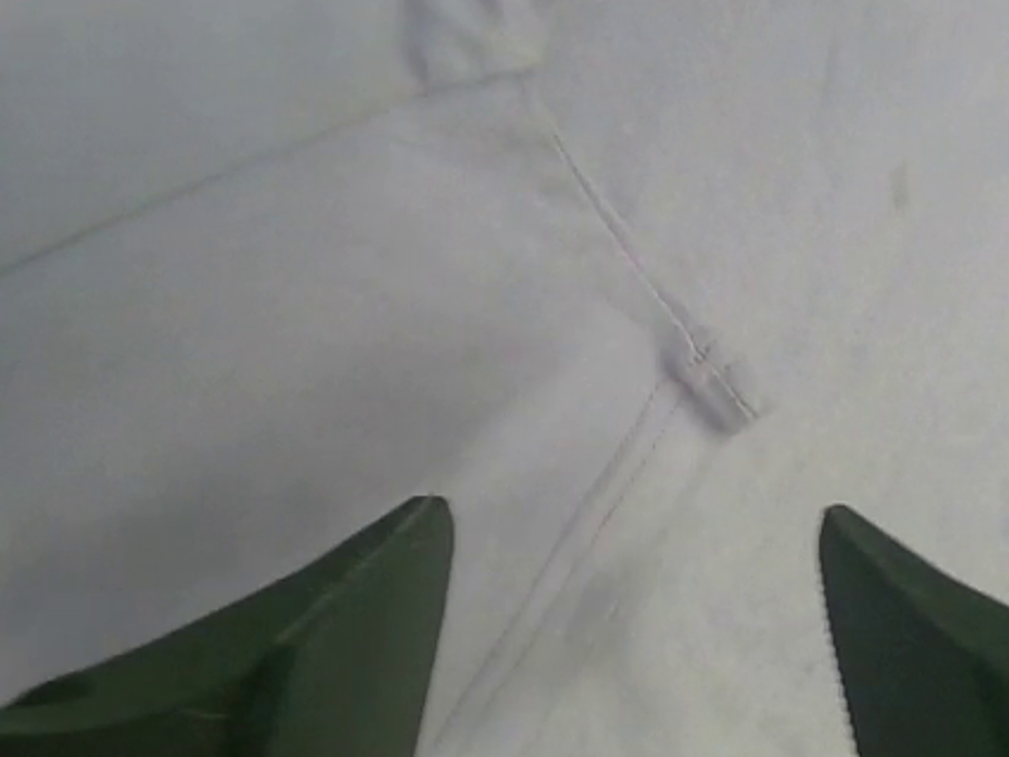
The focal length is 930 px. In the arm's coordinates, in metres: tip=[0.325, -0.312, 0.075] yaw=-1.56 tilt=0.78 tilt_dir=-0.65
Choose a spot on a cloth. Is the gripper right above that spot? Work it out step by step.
Cloth: pixel (646, 198)
Going straight down, the gripper lands at: (494, 431)
Offset right in the picture ~ 0.036 m
Offset up in the picture ~ 0.047 m
Picture right, in the arm's axes = (cos(yaw), sin(yaw)) = (cos(-1.56), sin(-1.56)) = (0.011, -1.000)
Picture up, in the arm's axes = (-sin(yaw), cos(yaw)) = (1.000, 0.011)
Move = offset right * picture right + offset up * picture up = 0.036 * (0.011, -1.000) + 0.047 * (1.000, 0.011) = (0.047, -0.035) m
Target = tip + move = (0.325, -0.312) + (0.047, -0.035) = (0.372, -0.347) m
Length of the move = sqrt(0.047**2 + (-0.035)**2) = 0.059 m
Lined up (within 0.02 m)? 0.059 >= 0.02, so no
